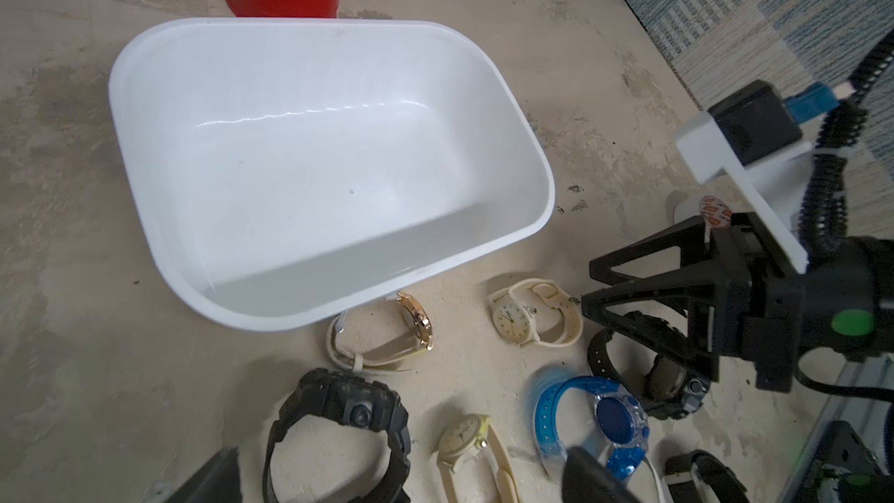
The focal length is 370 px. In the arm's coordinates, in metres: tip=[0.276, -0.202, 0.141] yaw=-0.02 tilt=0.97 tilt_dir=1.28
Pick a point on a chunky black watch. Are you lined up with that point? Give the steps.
Chunky black watch: pixel (340, 460)
Going straight down, the gripper lands at: (321, 454)
Gap right in the picture ≈ 0.010 m
Gap up in the picture ≈ -0.003 m
Picture right, in the arm's axes = (cos(yaw), sin(yaw)) = (cos(-0.02), sin(-0.02)) = (1.000, -0.020)
Picture up, in the arm's axes = (-sin(yaw), cos(yaw)) = (0.020, 1.000)
Move = gap right × picture right + gap up × picture up = 0.010 × (1.000, -0.020) + (-0.003) × (0.020, 1.000) = (0.010, -0.003) m
Goal = tip + move = (0.276, -0.202) + (0.010, -0.003) = (0.286, -0.205) m
Length of the move = √(0.010² + (-0.003)²) = 0.010 m
Lined up (within 0.02 m)? 0.010 < 0.02, so yes
